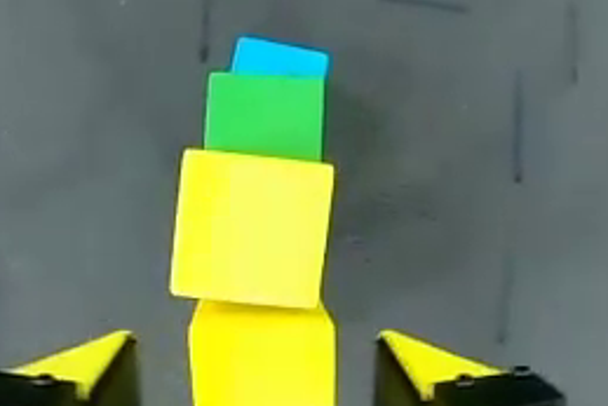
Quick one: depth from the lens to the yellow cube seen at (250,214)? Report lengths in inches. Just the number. 4
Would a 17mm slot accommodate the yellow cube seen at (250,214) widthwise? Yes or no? No.
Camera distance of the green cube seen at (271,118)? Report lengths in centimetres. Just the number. 13
